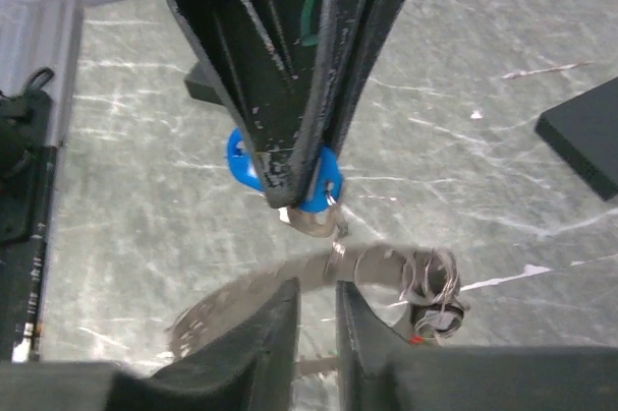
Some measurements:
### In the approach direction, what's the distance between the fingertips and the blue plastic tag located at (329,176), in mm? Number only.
19

